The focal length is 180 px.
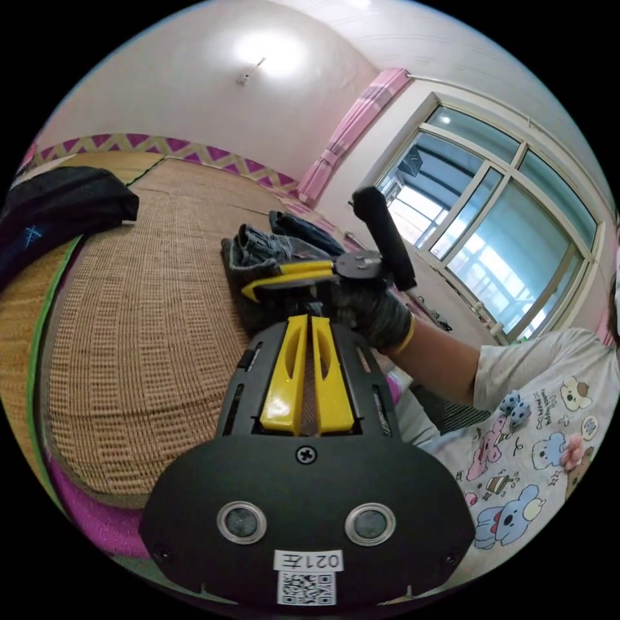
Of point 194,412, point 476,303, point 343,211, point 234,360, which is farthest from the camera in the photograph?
point 343,211

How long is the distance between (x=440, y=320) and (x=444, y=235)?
72.2 centimetres

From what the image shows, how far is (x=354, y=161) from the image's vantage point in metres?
1.38

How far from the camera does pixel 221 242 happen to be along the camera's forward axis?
1.031 ft

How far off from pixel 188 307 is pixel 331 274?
17.1cm

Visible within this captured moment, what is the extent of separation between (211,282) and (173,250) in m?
0.10

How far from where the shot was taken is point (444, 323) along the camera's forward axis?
987mm

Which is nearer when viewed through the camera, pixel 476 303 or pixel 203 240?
pixel 203 240

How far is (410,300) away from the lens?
1.06m

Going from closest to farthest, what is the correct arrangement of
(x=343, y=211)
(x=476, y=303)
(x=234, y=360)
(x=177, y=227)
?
(x=234, y=360)
(x=177, y=227)
(x=476, y=303)
(x=343, y=211)

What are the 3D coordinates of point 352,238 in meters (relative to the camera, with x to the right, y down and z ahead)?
(0.324, -0.652, 1.427)

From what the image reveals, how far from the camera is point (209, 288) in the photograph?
9.00 inches

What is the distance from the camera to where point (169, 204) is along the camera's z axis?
1.056 feet

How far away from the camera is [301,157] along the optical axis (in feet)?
5.00

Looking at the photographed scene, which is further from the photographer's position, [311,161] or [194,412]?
[311,161]

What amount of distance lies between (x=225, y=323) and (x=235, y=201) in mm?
621

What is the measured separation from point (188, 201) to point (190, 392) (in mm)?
540

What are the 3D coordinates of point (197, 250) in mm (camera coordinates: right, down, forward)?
(-204, -116, 268)

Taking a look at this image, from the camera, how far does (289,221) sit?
590 millimetres

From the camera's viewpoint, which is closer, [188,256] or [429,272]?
[188,256]

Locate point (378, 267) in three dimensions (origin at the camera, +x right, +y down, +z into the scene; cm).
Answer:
(6.9, -5.3, 18.2)

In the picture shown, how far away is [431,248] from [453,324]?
0.62 meters

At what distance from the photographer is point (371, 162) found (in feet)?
4.21
